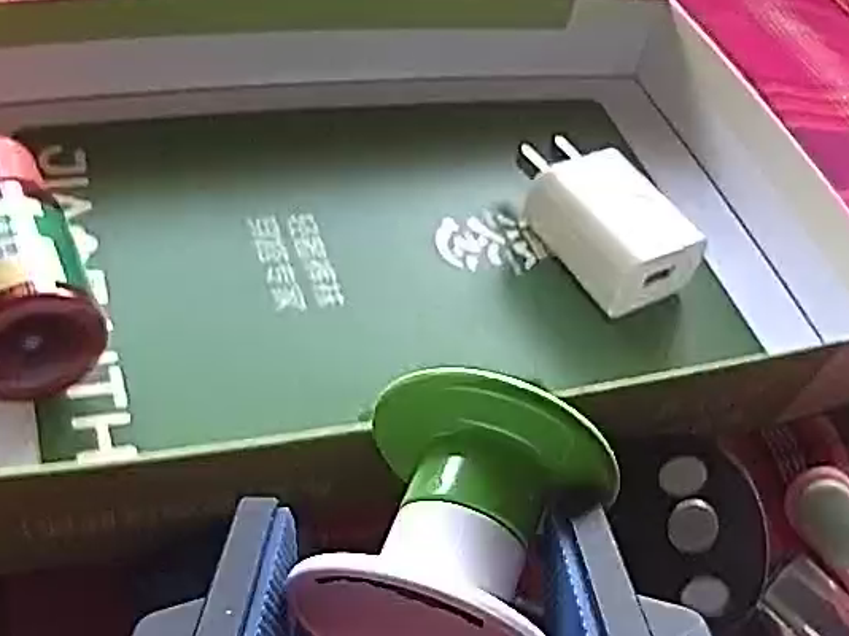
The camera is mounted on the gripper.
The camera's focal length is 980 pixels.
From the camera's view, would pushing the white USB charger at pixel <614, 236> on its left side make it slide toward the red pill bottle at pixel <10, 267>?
no
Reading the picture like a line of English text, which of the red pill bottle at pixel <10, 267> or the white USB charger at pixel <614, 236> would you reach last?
the white USB charger
